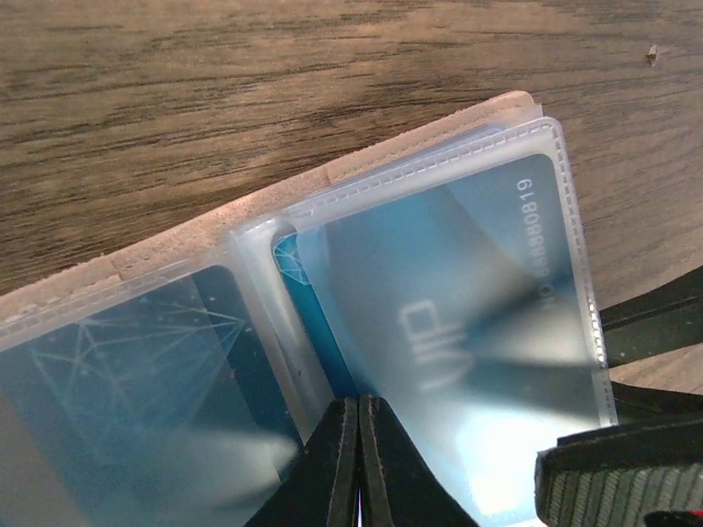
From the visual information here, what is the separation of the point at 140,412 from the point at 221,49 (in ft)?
0.216

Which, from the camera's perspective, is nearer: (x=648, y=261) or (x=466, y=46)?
(x=466, y=46)

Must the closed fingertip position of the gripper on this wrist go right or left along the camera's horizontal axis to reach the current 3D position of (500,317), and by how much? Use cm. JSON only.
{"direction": "right", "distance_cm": 2.9}

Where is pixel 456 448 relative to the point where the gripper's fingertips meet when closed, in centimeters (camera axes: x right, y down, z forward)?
(2.2, 0.7, 0.3)

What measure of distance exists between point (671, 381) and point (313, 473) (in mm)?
170

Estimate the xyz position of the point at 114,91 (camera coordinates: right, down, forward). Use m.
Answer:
(-0.041, -0.030, 0.072)

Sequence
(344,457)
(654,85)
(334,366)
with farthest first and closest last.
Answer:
(654,85), (334,366), (344,457)

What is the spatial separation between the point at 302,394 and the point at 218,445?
0.059ft

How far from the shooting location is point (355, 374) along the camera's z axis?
8.9 centimetres

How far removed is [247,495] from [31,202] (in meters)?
0.065

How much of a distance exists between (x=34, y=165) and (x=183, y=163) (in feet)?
0.075

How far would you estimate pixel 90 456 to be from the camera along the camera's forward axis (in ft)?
0.232

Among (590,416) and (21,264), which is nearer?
(21,264)

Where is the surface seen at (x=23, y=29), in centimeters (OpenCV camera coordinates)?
(-5.1, -3.7, 6.6)

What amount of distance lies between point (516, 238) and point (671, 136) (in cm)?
10.3

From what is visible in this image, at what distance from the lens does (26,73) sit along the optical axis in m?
0.067

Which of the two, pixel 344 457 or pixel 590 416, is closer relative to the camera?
pixel 344 457

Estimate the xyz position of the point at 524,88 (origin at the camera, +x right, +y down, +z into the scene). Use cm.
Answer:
(4.4, -4.7, 11.2)

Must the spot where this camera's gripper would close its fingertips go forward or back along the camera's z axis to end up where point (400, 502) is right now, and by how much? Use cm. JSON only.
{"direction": "back", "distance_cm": 4.1}

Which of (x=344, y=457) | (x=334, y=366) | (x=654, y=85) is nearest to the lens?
(x=344, y=457)

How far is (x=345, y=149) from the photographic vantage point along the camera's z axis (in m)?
0.092

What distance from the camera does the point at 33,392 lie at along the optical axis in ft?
0.216

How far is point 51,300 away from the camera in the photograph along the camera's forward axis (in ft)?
0.230

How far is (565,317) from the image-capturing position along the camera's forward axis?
8.9 centimetres

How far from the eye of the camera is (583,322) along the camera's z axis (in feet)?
0.296

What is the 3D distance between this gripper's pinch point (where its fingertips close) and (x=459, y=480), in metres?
0.029

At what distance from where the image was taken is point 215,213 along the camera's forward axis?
0.082 m
